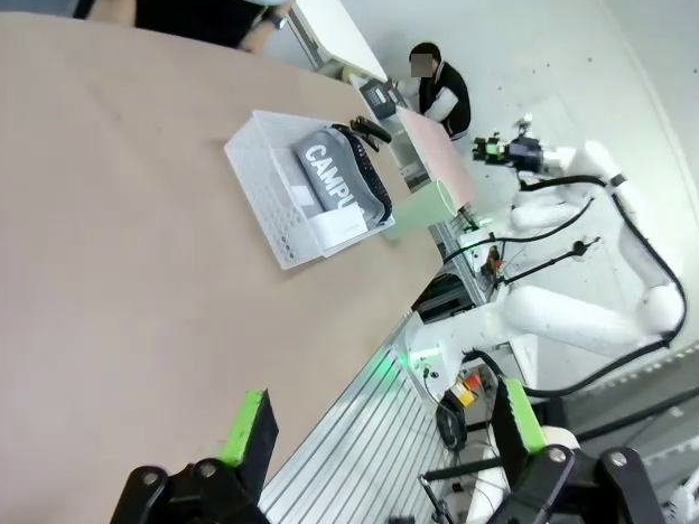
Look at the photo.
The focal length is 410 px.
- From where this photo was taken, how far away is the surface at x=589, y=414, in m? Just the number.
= 2.689
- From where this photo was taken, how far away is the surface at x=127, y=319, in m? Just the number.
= 0.327
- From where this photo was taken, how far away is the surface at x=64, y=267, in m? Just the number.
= 0.290
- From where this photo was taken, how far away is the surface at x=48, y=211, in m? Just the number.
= 0.291
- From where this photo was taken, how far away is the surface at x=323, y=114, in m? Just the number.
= 0.861
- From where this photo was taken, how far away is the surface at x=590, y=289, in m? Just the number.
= 2.765
